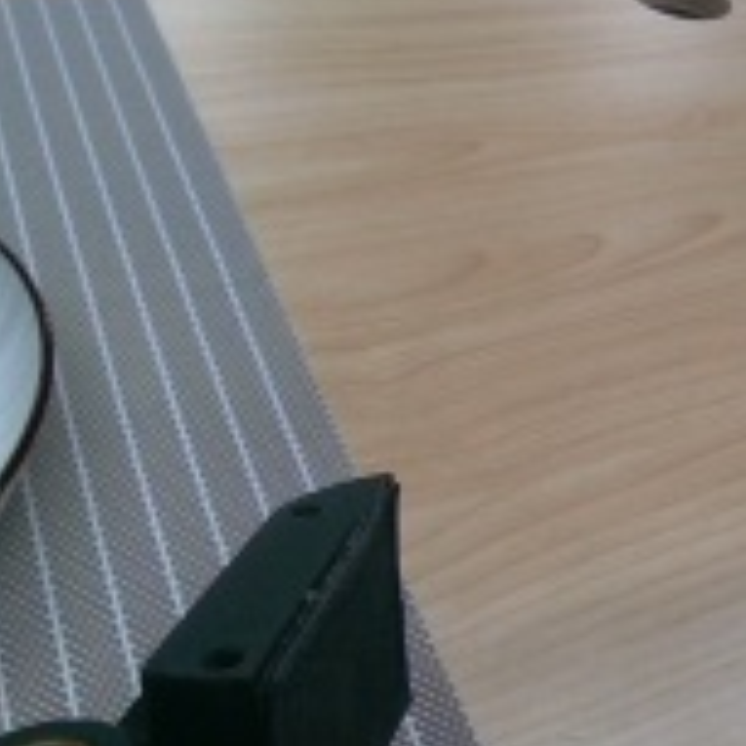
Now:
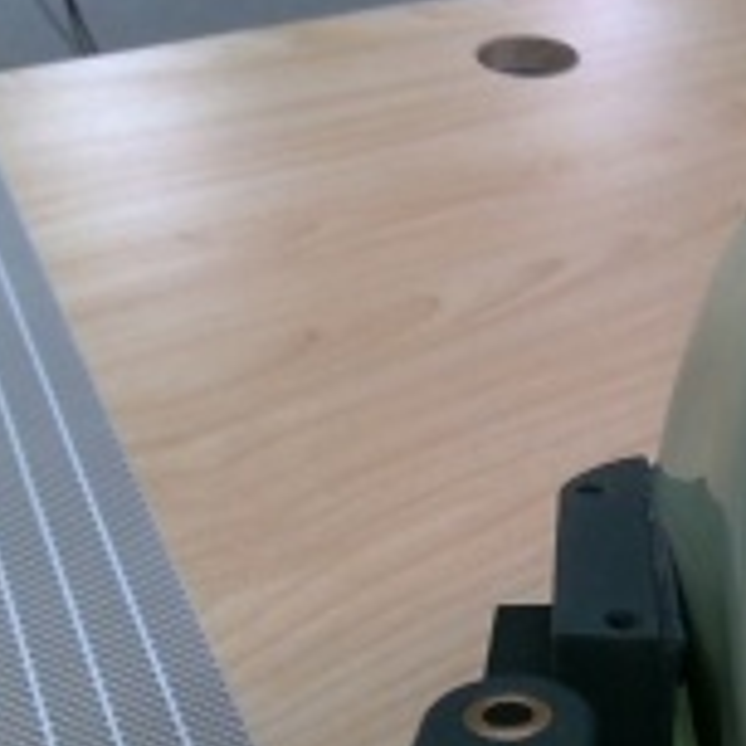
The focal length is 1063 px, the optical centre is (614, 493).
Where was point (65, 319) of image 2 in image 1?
[238, 207]
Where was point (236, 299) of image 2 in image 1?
[404, 211]
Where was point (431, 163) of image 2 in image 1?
[589, 96]
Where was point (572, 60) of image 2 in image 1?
[724, 8]
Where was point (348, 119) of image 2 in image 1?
[505, 37]
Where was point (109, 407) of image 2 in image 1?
[286, 304]
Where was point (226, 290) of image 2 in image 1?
[394, 199]
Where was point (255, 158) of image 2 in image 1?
[416, 65]
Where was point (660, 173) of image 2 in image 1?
out of view
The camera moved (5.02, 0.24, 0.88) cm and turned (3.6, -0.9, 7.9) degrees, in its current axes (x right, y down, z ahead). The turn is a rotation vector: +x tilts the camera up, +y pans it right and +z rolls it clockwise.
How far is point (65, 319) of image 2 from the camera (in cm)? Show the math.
In image 1: (238, 207)
Lens distortion: small
With the camera's turn undone = (238, 207) rotated by (-3.6, 0.9, -7.9) degrees = (231, 331)
Shift in x = 231 - 65 = 166 px
Pixels from centre = 231 - 614 = -383 px
Depth = (focal length × move right - pixels from centre × move ahead) / shift = (1063 × 5.02 - (-383) × 0.88) / 166 = (5336.26 - (-337.04)) / 166 = 5673.3 / 166 = 34.2 cm
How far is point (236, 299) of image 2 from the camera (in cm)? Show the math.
In image 1: (404, 211)
Lens distortion: small
With the camera's turn undone = (404, 211) rotated by (-3.6, 0.9, -7.9) degrees = (392, 312)
Shift in x = 392 - 236 = 156 px
Pixels from centre = 392 - 614 = -222 px
Depth = (focal length × move right - pixels from centre × move ahead) / shift = (1063 × 5.02 - (-222) × 0.88) / 156 = (5336.26 - (-195.36)) / 156 = 5531.62 / 156 = 35.5 cm
